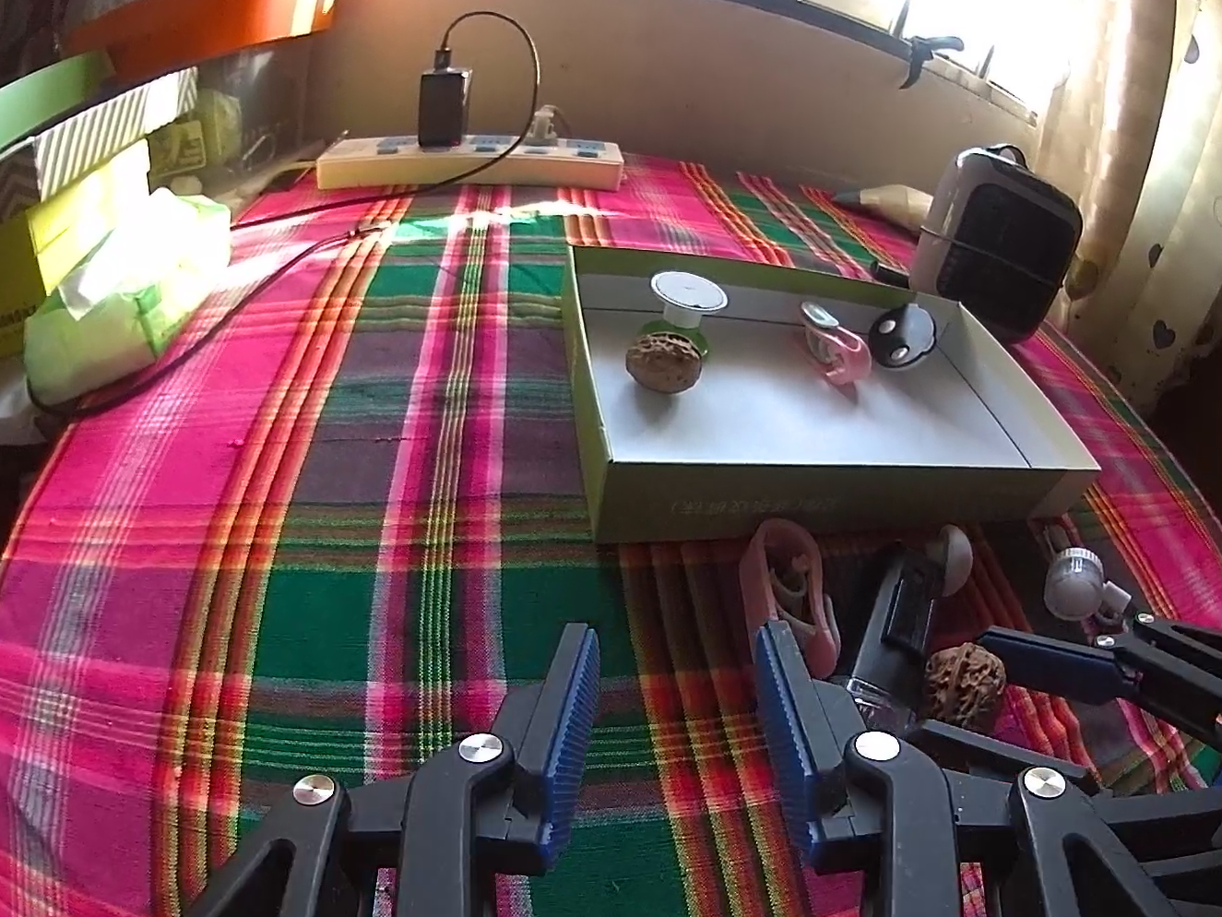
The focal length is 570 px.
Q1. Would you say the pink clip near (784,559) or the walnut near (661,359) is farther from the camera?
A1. The walnut.

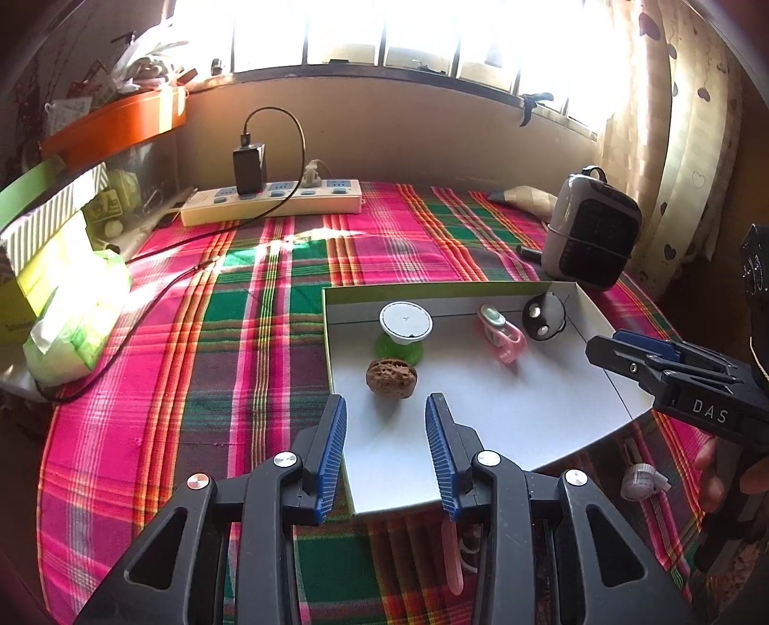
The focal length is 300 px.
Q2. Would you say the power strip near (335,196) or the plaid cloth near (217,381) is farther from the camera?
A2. The power strip.

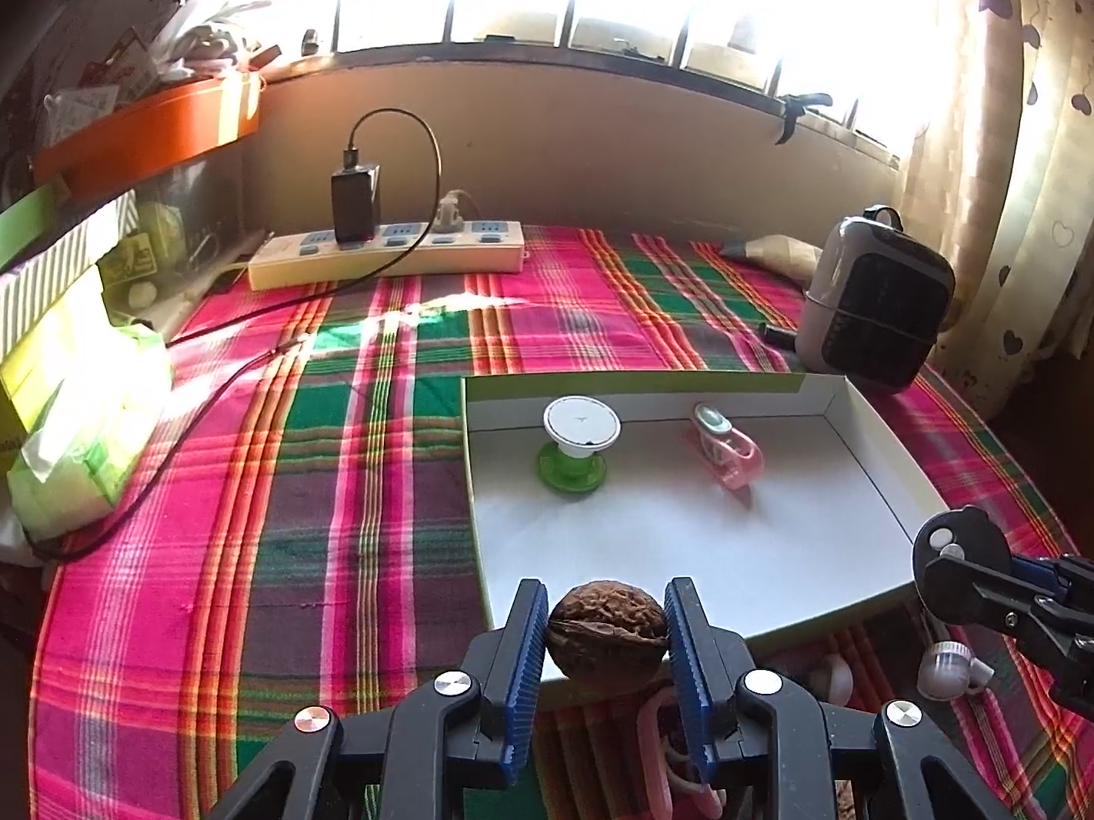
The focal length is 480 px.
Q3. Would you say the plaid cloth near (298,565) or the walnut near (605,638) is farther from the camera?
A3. The plaid cloth.

